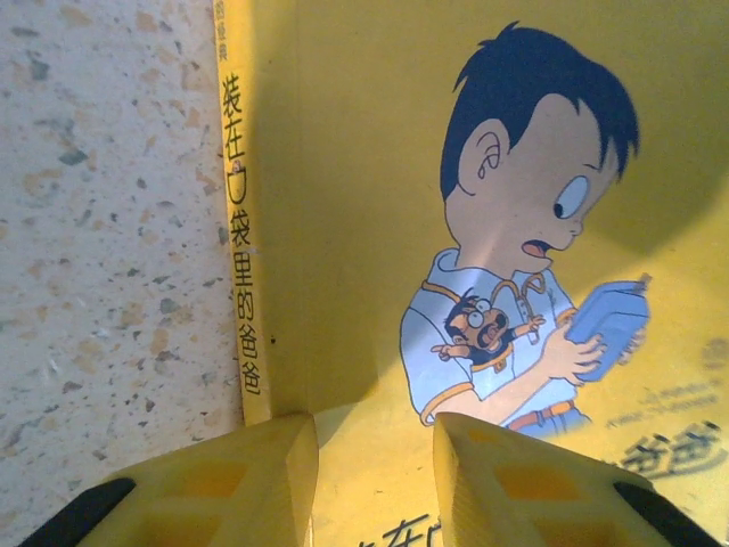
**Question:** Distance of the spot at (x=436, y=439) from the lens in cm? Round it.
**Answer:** Approx. 9 cm

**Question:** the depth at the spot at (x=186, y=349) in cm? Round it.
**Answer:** Approx. 8 cm

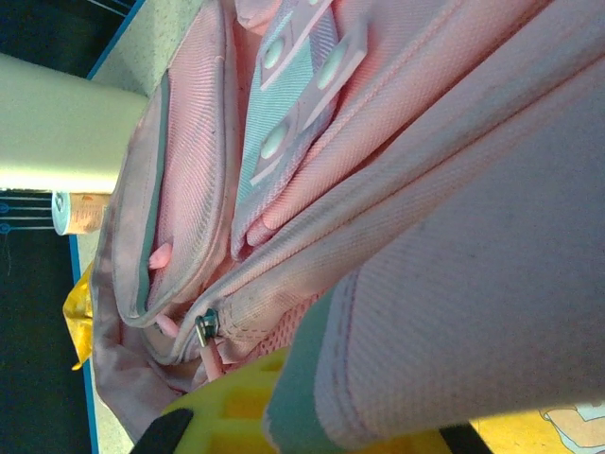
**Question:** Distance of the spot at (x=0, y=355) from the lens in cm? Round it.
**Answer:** Approx. 60 cm

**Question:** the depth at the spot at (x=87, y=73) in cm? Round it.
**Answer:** Approx. 61 cm

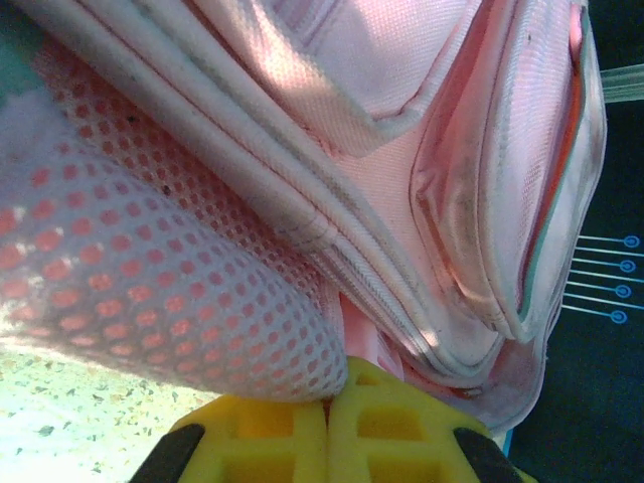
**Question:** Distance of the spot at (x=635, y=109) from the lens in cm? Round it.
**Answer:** Approx. 60 cm

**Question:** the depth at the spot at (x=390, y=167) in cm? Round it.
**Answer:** Approx. 10 cm

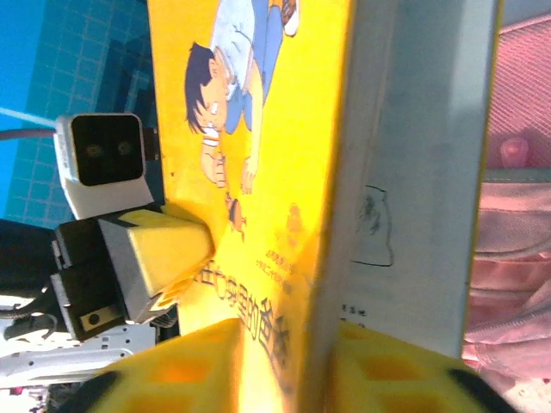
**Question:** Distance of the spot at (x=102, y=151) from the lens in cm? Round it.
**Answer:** Approx. 20 cm

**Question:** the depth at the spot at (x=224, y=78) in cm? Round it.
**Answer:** Approx. 12 cm

